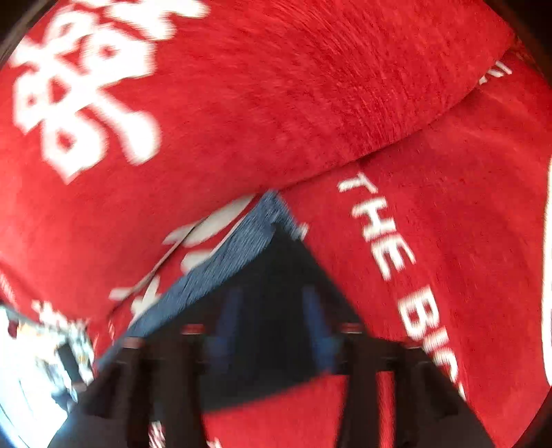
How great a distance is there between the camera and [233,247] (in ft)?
0.696

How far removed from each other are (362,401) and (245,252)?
170 mm

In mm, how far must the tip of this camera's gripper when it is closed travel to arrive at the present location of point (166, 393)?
90

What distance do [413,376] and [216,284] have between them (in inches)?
7.62

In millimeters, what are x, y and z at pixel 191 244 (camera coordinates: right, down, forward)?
(-112, 17, 276)

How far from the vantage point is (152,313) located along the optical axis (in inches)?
10.12

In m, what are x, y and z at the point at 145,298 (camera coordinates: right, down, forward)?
(-0.226, 0.119, 0.311)

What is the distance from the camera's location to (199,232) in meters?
0.269

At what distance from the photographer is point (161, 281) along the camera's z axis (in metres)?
0.299

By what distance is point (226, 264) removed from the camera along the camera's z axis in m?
0.211

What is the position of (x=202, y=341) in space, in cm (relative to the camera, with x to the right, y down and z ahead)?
(-3.1, 4.8, 8.0)

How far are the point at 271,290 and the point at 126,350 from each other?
0.422 ft

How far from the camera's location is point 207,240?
0.848 feet

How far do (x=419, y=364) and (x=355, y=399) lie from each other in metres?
0.032

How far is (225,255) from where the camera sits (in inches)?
8.45

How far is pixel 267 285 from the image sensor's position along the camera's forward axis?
7.06 inches

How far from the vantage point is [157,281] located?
12.06 inches

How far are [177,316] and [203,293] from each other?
0.189 feet

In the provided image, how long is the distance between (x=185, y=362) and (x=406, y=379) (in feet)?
0.276
